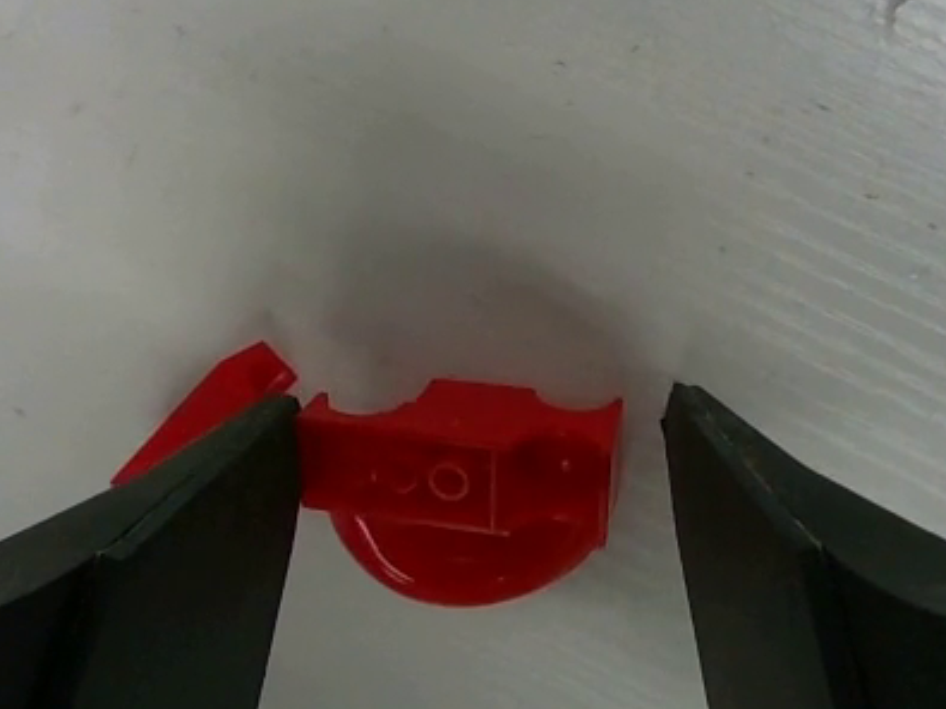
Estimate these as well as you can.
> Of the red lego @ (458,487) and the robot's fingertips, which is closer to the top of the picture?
The robot's fingertips are nearer the top of the picture than the red lego @ (458,487).
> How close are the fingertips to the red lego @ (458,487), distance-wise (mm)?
Measured from the fingertips, the red lego @ (458,487) is 16 mm away.
